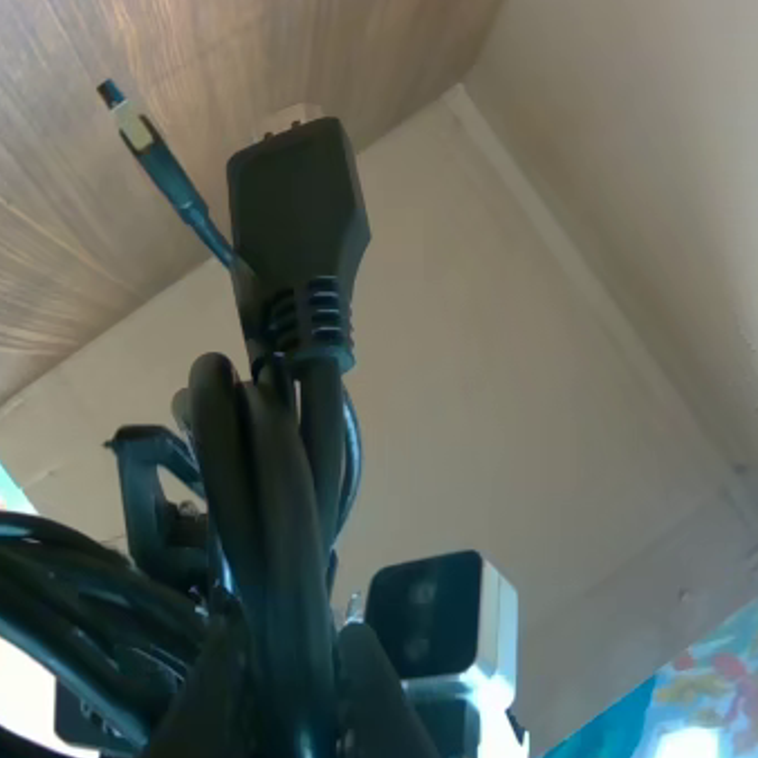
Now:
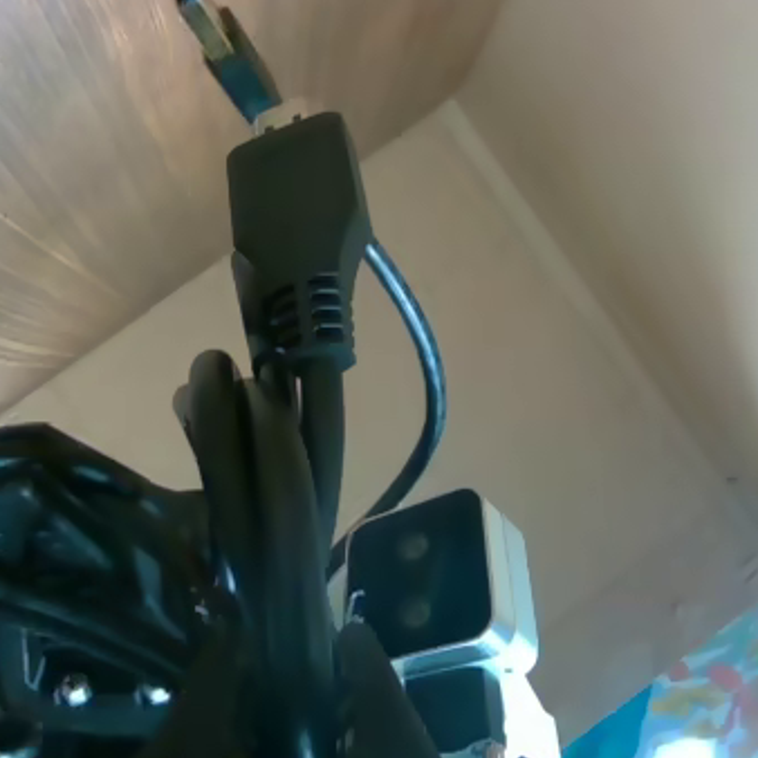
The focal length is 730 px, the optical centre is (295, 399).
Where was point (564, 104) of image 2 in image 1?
[572, 88]
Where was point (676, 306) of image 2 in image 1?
[684, 293]
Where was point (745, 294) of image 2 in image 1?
[755, 281]
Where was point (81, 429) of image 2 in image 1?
[86, 417]
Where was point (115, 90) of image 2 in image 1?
[118, 73]
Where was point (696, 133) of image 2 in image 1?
[707, 117]
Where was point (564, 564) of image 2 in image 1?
[569, 552]
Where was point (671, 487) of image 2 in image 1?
[678, 476]
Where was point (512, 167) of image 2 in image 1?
[519, 152]
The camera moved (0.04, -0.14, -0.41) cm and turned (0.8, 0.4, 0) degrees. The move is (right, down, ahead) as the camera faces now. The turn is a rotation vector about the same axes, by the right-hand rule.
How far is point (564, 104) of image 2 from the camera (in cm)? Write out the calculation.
Match in image 1: (572, 88)
Lens distortion: small
Without the rotation = (572, 88) rotated by (-0.8, -0.4, 0) degrees = (565, 101)
Disparity in y = 101 - 104 = -3 px, too small to triangulate
Depth ≈ 76.7 cm
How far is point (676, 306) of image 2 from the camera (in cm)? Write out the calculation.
Match in image 1: (684, 293)
Lens distortion: small
Without the rotation = (684, 293) rotated by (-0.8, -0.4, 0) degrees = (677, 304)
Disparity in y = 304 - 306 = -2 px, too small to triangulate
Depth ≈ 82.5 cm
